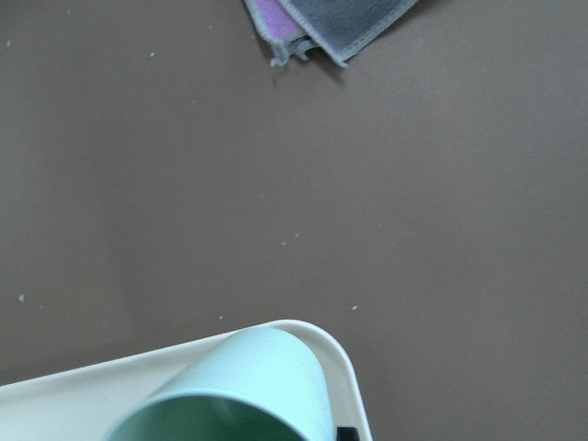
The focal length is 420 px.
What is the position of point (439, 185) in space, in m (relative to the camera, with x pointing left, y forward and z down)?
(-0.080, 0.234, -0.019)

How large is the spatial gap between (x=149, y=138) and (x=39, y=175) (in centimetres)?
8.0

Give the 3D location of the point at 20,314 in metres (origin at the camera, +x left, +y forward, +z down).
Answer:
(0.174, 0.269, 0.061)

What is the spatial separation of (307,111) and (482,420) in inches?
7.56

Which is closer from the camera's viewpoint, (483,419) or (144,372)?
(483,419)

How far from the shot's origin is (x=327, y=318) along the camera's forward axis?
0.774ft

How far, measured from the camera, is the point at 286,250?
0.802 ft

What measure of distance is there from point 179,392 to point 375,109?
0.595 ft

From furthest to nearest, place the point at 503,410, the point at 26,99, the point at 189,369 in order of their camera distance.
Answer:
the point at 26,99
the point at 503,410
the point at 189,369

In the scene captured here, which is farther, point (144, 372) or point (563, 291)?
point (144, 372)

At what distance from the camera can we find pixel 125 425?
0.16 metres

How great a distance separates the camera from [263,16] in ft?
0.84

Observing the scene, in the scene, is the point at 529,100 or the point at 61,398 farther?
the point at 61,398

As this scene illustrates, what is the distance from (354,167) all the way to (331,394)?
0.413ft

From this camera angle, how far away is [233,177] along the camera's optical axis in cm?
25.5

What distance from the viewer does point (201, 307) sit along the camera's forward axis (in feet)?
0.82

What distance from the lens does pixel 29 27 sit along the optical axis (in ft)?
0.97

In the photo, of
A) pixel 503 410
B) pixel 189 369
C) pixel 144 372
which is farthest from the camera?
pixel 144 372

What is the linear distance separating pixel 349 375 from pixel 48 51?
28.6cm

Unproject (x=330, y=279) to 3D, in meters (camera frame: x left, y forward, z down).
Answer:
(-0.020, 0.238, 0.034)

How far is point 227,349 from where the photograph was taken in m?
0.17

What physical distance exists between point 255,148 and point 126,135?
0.283 feet

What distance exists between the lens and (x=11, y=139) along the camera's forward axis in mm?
286
